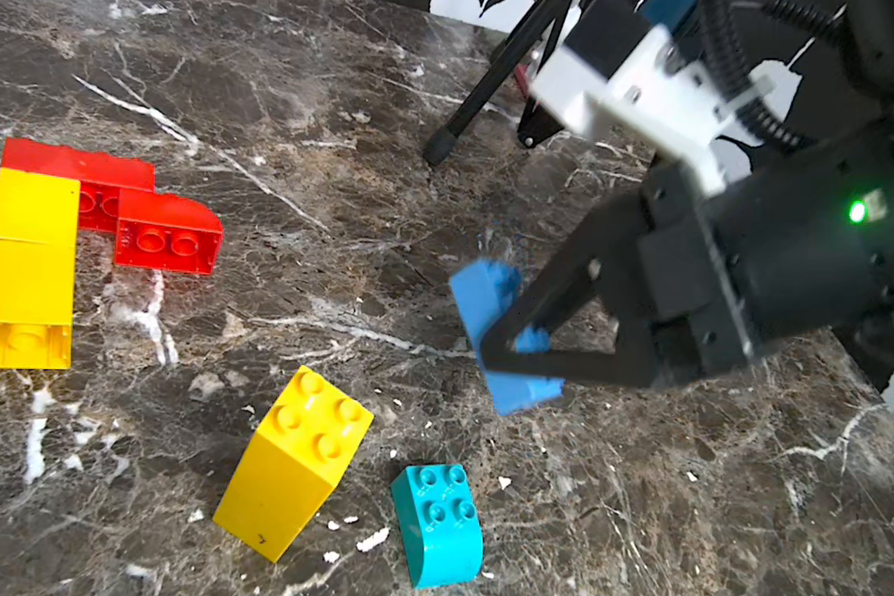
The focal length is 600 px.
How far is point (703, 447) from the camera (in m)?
0.41
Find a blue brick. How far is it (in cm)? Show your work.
Position in the image: (429, 490)
Endpoints: (402, 532), (476, 515)
Size in pixels = √((476 − 402)² + (532 − 515)²) = 76 px
Physical size ≈ 3.4 cm
Distance = focal length × physical size / size in pixels = 600 × 3.4 / 76 = 26.8 cm
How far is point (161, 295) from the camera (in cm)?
29.8
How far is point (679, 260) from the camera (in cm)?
18.8
